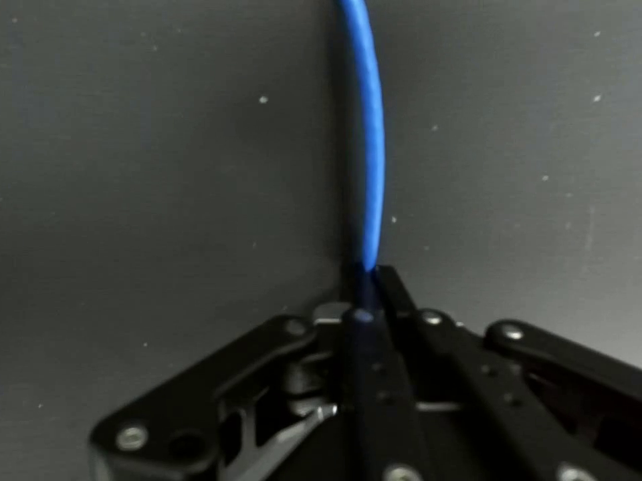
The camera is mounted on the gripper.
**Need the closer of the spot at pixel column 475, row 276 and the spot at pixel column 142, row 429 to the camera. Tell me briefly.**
It's the spot at pixel column 142, row 429.

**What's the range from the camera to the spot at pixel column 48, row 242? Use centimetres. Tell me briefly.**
About 17.9 centimetres from the camera.

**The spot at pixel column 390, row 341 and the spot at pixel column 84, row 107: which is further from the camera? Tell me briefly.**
Probably the spot at pixel column 84, row 107.

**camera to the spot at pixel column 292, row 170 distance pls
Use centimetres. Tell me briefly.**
It's 16.7 centimetres away.

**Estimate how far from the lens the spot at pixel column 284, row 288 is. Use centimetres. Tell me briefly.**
The spot at pixel column 284, row 288 sits about 18.8 centimetres away.

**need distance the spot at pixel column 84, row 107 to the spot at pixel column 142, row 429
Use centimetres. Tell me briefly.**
About 11.6 centimetres, straight-line.

